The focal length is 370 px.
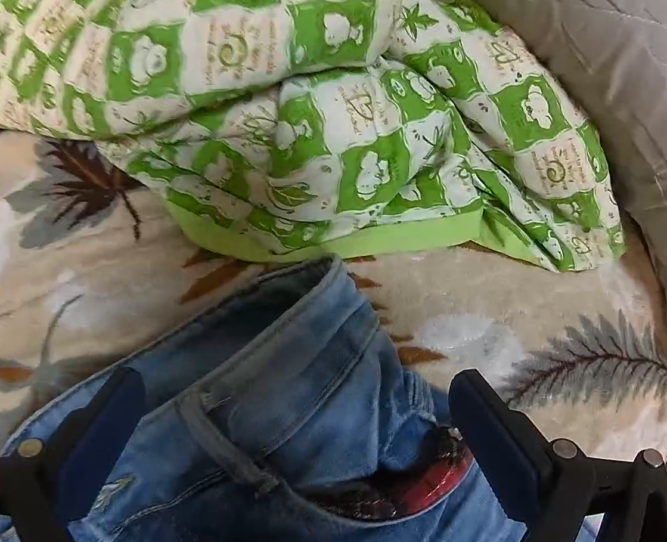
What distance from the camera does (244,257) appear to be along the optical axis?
196 mm

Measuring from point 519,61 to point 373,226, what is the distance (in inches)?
5.58

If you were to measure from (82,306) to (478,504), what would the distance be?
24.2 cm

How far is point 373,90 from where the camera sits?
0.596ft

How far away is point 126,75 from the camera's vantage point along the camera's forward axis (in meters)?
0.140

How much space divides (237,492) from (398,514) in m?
0.068

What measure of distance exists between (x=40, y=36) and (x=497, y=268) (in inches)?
13.54

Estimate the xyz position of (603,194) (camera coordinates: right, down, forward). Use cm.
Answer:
(18.0, -4.8, 19.0)

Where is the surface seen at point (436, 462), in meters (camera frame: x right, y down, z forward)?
(0.048, 0.086, 0.144)

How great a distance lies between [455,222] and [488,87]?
3.38 inches

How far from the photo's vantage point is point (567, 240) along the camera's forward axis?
21.7cm

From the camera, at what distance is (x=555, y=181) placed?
0.197m

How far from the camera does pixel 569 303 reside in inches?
8.48

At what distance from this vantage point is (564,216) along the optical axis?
212mm

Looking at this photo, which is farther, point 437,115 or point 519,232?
point 519,232

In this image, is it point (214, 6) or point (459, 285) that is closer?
point (214, 6)

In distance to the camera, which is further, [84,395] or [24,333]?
[24,333]

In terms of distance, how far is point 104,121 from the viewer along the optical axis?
16.2cm

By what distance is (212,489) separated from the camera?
0.123 meters

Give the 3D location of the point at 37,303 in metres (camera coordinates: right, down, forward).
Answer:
(-0.186, 0.022, 0.176)

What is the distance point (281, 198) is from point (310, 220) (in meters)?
0.020
